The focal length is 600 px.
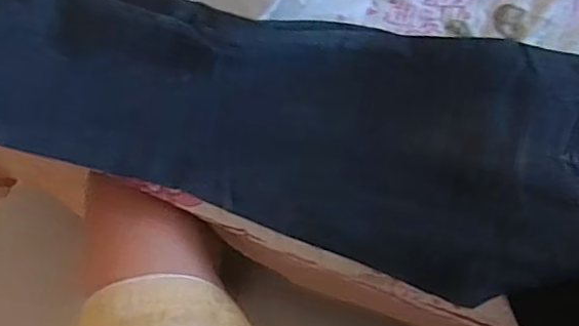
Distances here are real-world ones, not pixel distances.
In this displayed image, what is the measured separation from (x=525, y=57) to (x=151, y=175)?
1.116ft

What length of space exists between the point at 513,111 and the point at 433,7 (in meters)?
0.14

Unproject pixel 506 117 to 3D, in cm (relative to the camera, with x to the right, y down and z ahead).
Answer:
(18.5, -3.8, 50.1)

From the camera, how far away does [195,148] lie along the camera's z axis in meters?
0.52

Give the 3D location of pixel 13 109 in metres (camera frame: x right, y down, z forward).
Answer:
(-0.220, -0.043, 0.486)

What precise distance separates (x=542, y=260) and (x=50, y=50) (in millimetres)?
432

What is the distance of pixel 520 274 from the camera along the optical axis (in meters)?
0.47

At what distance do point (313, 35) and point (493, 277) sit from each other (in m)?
0.26

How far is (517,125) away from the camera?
1.636 feet

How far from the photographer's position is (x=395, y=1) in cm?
57.3

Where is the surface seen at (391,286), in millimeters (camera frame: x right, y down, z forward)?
(95, 115, 546)

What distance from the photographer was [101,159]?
50.8cm

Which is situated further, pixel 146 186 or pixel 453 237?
pixel 146 186

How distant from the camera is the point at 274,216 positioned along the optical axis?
1.694 ft

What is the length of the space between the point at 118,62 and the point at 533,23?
0.38m

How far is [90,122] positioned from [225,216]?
143 millimetres

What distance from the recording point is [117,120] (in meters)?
0.51

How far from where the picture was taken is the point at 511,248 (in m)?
0.47

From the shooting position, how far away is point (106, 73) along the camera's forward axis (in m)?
0.51

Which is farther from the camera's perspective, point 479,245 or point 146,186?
point 146,186
